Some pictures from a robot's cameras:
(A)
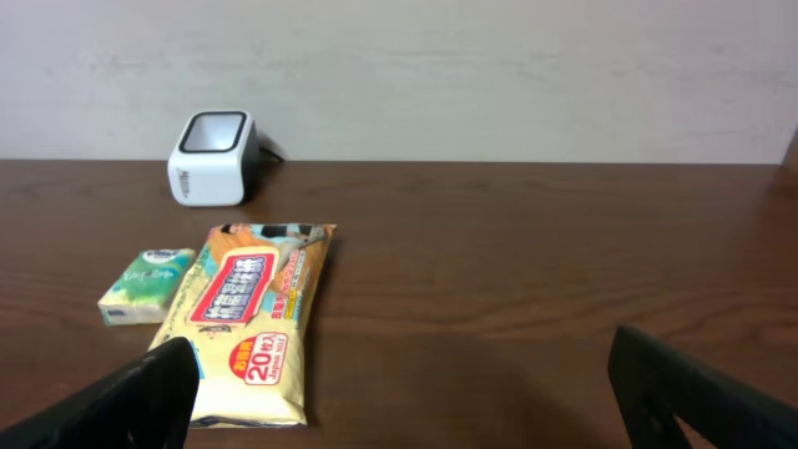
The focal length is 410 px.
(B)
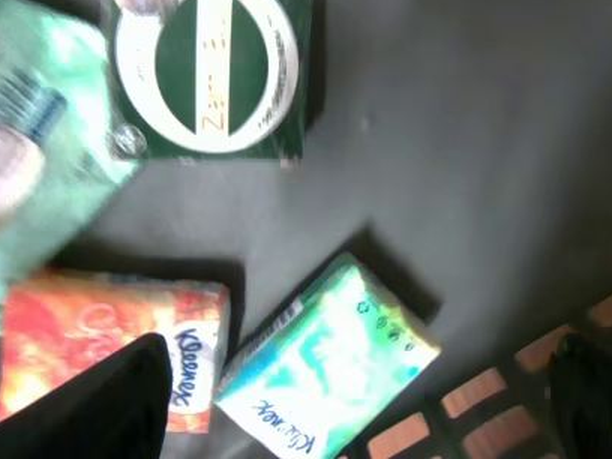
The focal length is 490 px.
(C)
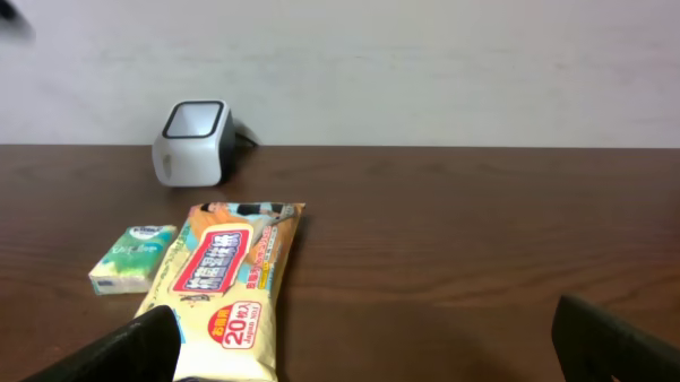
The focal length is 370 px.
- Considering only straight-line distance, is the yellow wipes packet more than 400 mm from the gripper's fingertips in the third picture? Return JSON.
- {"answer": false}
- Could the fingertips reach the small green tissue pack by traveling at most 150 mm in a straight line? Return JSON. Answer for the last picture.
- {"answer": false}
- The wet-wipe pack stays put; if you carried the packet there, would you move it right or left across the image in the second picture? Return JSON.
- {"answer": "left"}
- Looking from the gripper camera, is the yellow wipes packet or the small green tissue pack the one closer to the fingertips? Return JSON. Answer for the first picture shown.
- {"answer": "yellow wipes packet"}
